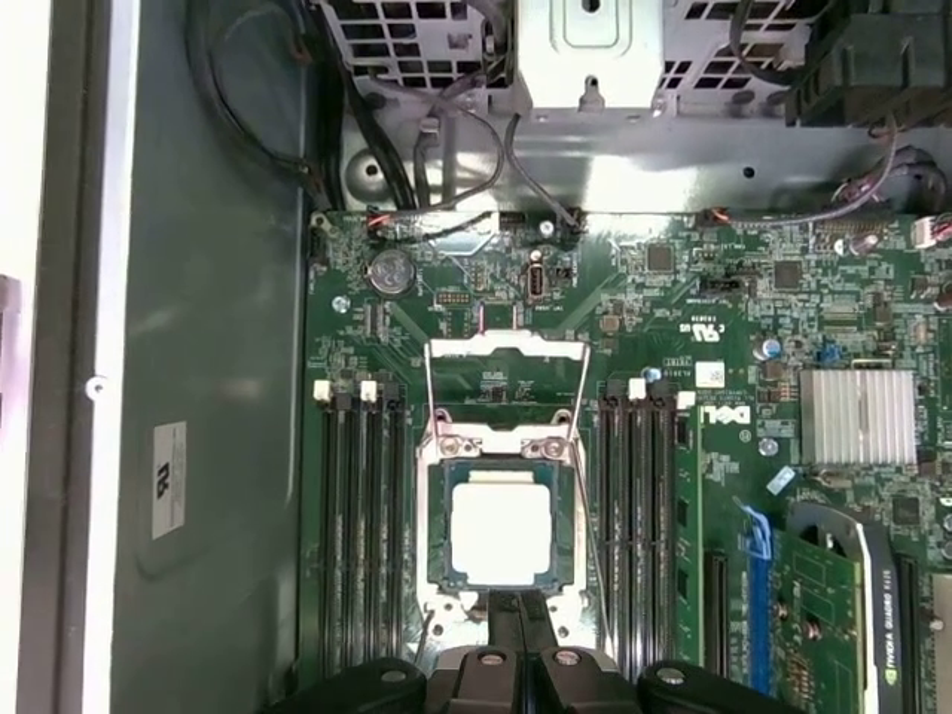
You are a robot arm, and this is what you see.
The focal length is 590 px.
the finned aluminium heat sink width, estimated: 4.6 cm
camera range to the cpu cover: 26.6 cm
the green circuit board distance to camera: 26.9 cm
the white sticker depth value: 16.2 cm
